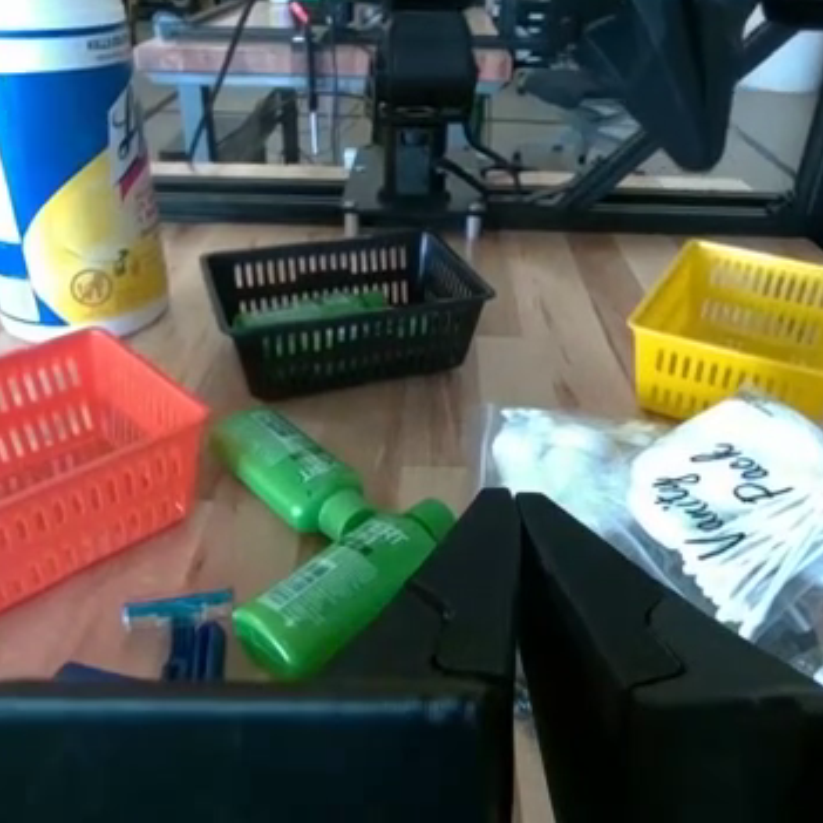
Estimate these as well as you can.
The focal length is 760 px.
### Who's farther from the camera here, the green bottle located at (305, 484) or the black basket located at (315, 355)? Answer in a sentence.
Ranking the green bottle located at (305, 484) and the black basket located at (315, 355) by depth, the farther comes out as the black basket.

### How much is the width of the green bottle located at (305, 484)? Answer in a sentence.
The physical width of the green bottle located at (305, 484) comes out to 3.6 centimeters.

